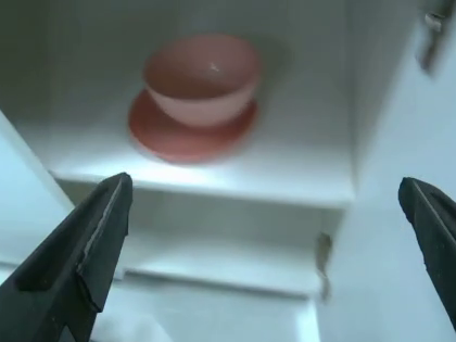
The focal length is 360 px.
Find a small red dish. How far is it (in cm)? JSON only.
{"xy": [176, 141], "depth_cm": 46.8}
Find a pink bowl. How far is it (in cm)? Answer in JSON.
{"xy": [203, 70], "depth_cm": 50.5}
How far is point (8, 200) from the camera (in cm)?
49.2
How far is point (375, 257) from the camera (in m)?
0.341
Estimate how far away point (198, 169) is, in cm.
45.8
